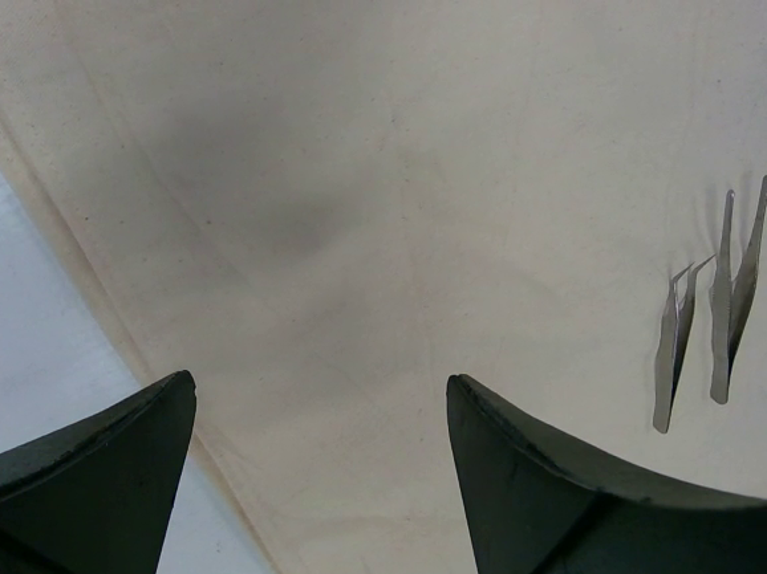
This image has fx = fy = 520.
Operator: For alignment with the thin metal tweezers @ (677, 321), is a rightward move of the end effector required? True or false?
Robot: True
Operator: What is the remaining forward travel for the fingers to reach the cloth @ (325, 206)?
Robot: 87 mm
